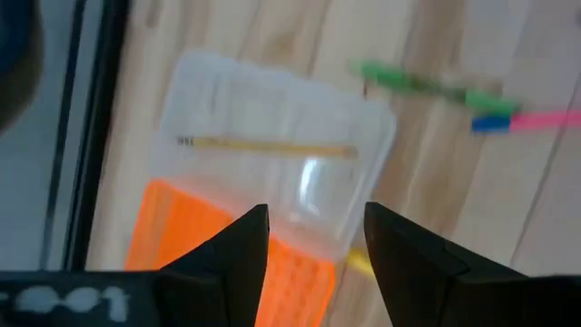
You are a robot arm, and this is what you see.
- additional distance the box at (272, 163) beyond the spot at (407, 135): 1.5 inches
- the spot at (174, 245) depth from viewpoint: 13.1 inches
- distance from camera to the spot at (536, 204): 8.7 inches
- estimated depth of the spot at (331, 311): 10.9 inches
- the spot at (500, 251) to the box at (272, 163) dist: 8.1 inches
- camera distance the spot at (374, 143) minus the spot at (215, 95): -2.1 inches
